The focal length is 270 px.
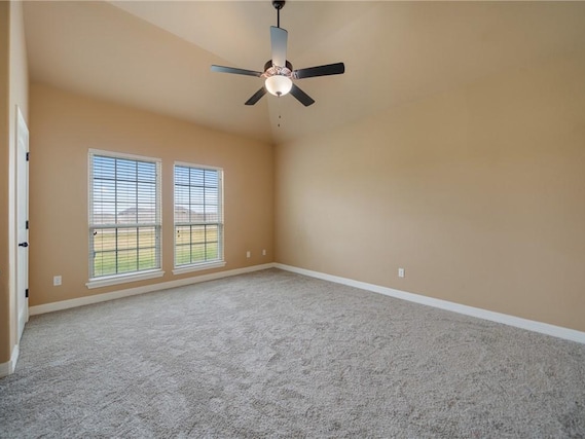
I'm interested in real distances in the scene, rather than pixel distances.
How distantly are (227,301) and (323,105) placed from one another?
3.48 metres

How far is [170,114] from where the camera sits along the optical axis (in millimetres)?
4406

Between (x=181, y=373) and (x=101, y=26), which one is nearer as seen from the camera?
(x=181, y=373)

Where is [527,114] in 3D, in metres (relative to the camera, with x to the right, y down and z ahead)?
(2.58, -1.15, 2.92)

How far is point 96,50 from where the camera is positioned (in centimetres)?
324

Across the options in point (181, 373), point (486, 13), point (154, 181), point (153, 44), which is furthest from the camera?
point (154, 181)

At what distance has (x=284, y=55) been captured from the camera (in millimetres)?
2502

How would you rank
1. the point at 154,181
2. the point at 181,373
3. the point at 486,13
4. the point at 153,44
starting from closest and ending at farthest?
the point at 181,373 → the point at 486,13 → the point at 153,44 → the point at 154,181

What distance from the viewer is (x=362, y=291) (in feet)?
14.2

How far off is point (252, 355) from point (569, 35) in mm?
4239

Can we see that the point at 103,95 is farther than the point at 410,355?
Yes

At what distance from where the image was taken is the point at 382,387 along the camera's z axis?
1.98 meters

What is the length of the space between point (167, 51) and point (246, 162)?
2400 millimetres

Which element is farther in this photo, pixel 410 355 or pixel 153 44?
pixel 153 44

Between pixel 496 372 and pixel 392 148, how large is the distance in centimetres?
303

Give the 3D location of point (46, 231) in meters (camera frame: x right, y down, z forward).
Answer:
(-3.10, 0.15, 3.41)

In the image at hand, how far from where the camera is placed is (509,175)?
10.0 ft

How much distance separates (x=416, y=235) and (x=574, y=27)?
258 cm

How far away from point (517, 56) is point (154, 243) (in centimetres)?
537

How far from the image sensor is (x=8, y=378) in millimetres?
2054

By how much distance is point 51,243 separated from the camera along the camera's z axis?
3.45m

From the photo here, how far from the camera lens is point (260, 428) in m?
1.61

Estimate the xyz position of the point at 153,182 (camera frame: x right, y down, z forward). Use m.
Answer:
(-2.25, -0.60, 4.37)
